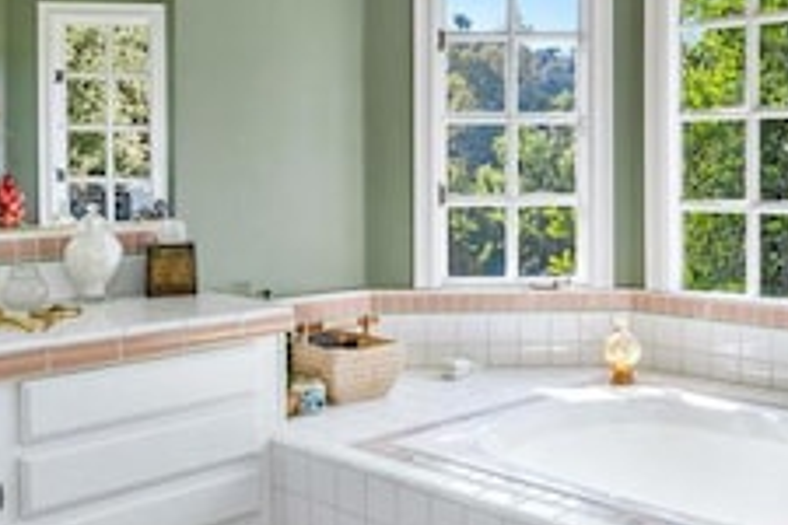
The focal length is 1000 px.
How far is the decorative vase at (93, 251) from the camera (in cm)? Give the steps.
Endpoints: (93, 212), (93, 301)
True span ≈ 25.2 cm
Span in pixels = 301 − 212 = 89 px
Distance = focal length × true span ÷ span in pixels = 1000 × 25.2 ÷ 89 = 283.1 cm
